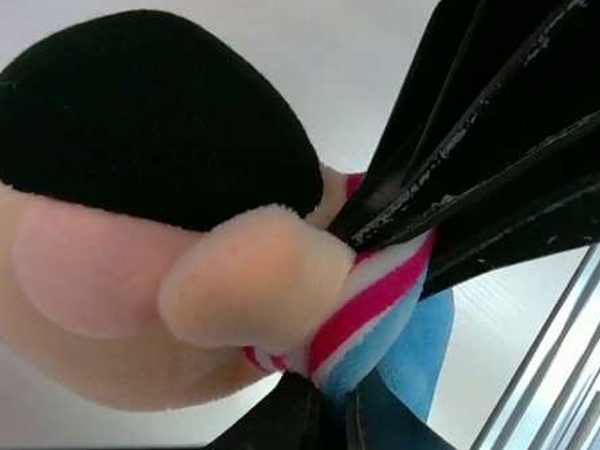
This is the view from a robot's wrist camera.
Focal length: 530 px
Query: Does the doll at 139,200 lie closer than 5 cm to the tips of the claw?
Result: nope
